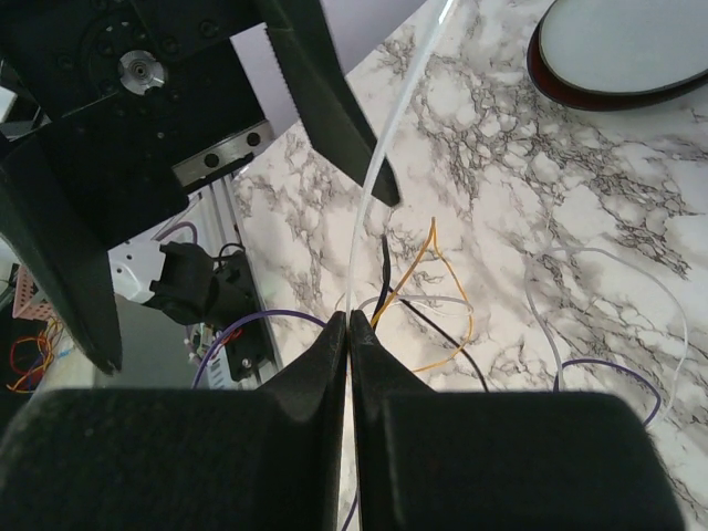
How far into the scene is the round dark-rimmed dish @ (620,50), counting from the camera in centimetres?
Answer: 42.0 centimeters
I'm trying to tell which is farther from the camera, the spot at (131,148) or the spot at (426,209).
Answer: The spot at (426,209)
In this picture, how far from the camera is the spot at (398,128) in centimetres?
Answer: 58.6 centimeters
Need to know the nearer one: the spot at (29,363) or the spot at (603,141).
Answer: The spot at (603,141)
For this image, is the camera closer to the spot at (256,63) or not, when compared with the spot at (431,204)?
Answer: Nope
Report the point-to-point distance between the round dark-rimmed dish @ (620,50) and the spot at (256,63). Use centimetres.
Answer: 50.9 centimeters
